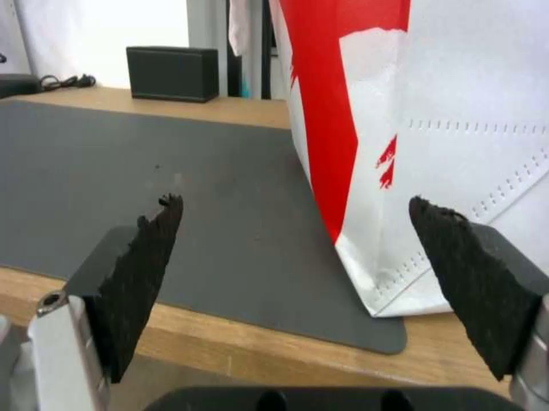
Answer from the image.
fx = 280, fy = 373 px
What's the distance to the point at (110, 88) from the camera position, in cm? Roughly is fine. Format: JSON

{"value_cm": 85}

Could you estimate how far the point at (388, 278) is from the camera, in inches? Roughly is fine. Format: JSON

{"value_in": 8}

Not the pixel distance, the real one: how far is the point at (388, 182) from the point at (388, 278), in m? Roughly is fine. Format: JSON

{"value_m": 0.05}

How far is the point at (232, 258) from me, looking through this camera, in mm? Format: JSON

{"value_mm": 249}

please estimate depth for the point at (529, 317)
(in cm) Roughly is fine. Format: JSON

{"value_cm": 8}

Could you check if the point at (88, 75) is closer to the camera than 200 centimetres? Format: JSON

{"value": true}

